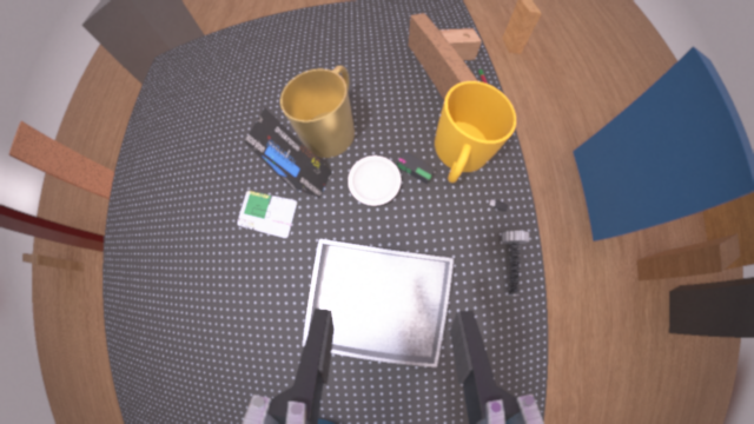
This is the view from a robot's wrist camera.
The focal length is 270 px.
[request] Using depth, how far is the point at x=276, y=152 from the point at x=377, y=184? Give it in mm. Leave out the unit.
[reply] 147
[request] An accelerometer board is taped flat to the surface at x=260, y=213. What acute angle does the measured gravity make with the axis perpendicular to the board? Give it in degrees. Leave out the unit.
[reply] 0
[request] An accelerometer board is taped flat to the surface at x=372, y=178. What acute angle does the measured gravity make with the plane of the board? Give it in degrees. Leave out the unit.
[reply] 90
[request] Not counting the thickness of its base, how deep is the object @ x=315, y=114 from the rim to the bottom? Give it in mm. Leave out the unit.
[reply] 97
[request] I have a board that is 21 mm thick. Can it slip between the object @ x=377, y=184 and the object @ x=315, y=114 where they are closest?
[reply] yep
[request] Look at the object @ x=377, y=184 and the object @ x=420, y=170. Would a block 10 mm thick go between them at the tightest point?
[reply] nope
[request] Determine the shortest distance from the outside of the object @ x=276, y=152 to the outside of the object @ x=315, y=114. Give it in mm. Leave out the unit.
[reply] 13
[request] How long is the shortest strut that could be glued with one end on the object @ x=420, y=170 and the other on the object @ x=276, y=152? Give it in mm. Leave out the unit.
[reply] 92
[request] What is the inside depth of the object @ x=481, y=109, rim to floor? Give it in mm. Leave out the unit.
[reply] 93
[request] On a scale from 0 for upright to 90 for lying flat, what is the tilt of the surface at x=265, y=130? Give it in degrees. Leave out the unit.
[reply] 20
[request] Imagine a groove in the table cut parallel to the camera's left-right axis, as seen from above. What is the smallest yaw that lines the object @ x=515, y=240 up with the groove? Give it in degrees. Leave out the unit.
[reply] 85
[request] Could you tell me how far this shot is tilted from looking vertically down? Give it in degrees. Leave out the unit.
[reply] 14
